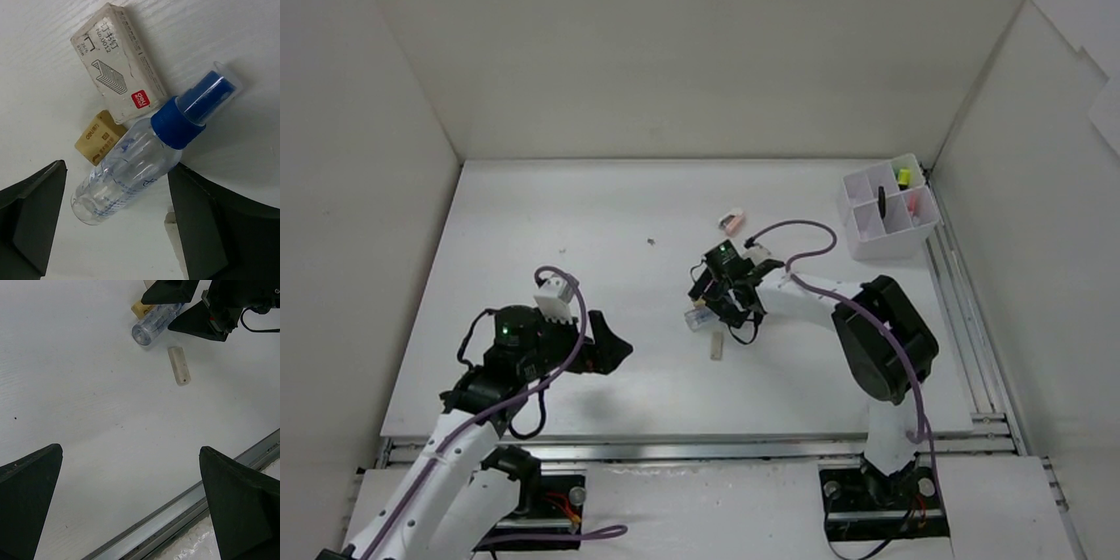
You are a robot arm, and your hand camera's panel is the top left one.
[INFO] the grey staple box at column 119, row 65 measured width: 1.3 in
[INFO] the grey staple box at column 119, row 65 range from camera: 4.9 in
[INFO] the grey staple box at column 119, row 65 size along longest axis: 2.2 in
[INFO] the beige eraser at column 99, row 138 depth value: 6.0 in
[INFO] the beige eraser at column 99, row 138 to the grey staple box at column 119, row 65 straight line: 2.0 in
